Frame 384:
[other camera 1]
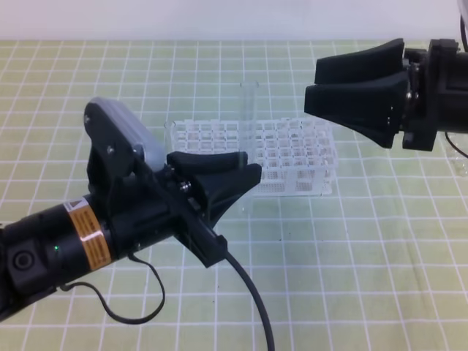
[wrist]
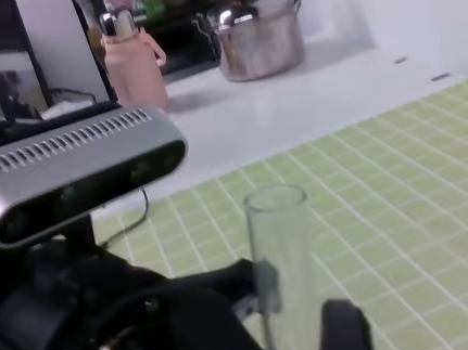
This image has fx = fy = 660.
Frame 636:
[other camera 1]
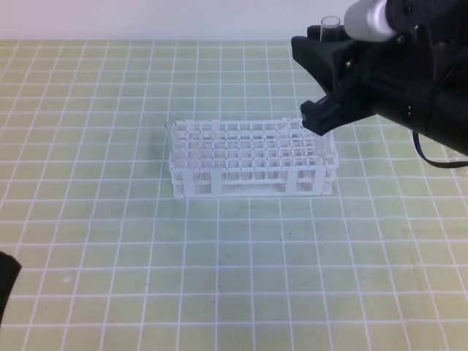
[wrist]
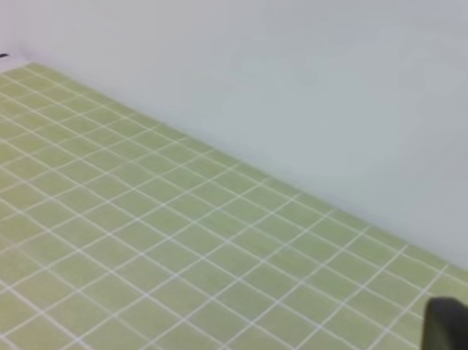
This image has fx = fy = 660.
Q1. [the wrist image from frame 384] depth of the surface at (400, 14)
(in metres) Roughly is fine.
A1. 1.26 meters

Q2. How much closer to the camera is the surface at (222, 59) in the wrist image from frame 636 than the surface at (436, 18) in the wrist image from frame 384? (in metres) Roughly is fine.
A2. 0.33 meters

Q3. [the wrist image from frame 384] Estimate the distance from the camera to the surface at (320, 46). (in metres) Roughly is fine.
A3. 1.50 meters

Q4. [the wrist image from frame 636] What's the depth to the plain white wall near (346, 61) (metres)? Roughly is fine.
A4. 0.69 meters

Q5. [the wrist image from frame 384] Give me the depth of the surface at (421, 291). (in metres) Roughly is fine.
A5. 0.64 meters

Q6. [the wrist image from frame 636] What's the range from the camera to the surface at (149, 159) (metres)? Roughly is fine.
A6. 0.83 meters

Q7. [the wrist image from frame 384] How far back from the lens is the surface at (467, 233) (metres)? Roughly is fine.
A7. 0.71 meters

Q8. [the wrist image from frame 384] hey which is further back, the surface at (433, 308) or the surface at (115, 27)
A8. The surface at (115, 27)

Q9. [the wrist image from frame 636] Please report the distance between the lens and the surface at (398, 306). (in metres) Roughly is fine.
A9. 0.62 meters

